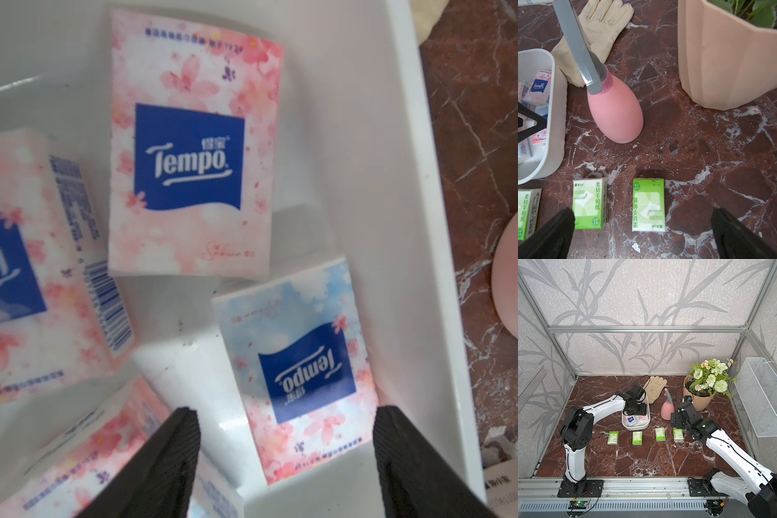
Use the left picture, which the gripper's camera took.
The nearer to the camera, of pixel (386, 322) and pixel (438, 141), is pixel (386, 322).
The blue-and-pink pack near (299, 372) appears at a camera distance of 4.2 inches.
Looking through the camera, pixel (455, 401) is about 3.0 inches away.
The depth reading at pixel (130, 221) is 3.7 inches.
